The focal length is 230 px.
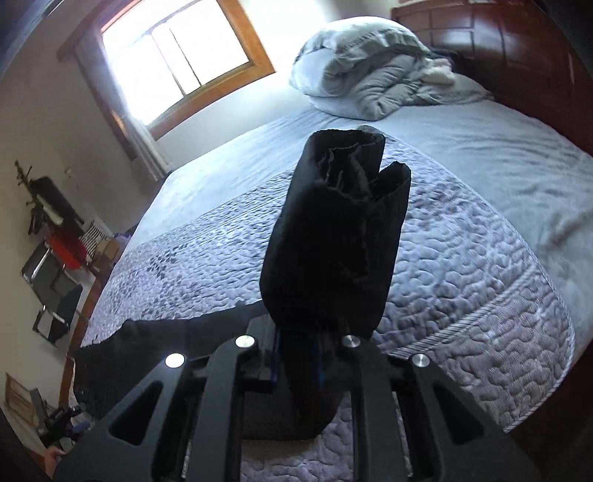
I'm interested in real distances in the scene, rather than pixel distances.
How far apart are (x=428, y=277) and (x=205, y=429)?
0.315m

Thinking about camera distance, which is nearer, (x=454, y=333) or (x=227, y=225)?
(x=454, y=333)

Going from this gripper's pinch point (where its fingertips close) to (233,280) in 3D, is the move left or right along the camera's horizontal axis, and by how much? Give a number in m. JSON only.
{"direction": "left", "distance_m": 0.131}

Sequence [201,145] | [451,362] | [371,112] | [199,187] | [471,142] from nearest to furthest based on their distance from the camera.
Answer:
1. [451,362]
2. [471,142]
3. [371,112]
4. [199,187]
5. [201,145]

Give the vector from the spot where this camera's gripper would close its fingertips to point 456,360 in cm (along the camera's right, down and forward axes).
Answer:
(18.6, 10.1, 6.5)

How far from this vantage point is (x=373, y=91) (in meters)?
0.737

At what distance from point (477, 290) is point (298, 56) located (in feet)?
5.008

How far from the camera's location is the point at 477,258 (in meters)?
0.259

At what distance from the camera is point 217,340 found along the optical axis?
0.326m

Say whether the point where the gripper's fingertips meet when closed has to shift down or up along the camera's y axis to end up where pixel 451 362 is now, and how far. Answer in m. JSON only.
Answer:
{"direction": "down", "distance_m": 0.103}

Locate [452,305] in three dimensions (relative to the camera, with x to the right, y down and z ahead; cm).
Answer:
(20.1, 8.0, 23.9)

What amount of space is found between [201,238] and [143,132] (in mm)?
1988

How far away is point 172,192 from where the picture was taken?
1.212 metres

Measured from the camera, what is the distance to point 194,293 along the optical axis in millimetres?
474

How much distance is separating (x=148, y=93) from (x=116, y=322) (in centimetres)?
242.1

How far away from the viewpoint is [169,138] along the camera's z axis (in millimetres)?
1892

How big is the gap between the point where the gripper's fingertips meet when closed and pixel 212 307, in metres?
0.344

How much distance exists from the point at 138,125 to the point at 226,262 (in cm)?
222.2

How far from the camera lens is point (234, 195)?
0.796 m

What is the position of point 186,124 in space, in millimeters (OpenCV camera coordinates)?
(-1094, -1178, 1843)

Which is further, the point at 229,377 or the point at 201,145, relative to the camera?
the point at 201,145

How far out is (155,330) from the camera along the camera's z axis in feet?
1.250

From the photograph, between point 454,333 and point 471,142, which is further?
point 471,142

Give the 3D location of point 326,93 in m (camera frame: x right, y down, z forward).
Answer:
(0.129, -0.673, 0.858)

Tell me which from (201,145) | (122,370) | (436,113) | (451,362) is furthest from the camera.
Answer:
(201,145)

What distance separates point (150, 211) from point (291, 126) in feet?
3.249

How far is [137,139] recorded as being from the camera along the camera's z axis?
67.73 inches
